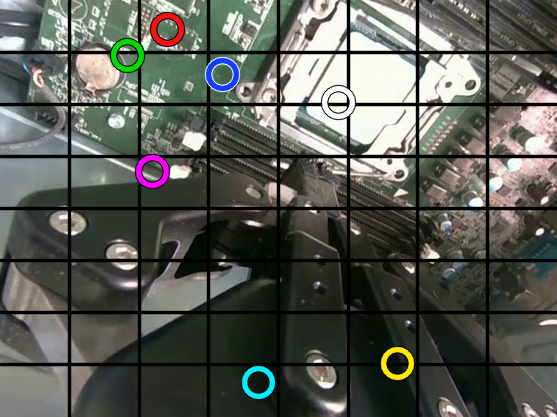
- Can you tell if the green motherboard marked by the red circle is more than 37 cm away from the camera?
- Nope.
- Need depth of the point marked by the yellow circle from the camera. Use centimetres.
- Approx. 7.3 cm.
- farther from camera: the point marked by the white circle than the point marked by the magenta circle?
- Nope.
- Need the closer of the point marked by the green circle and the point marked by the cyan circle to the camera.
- The point marked by the cyan circle.
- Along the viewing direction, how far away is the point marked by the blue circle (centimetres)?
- Approx. 18.6 cm.
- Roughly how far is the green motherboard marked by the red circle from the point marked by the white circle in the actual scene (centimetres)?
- Approx. 8.6 cm.
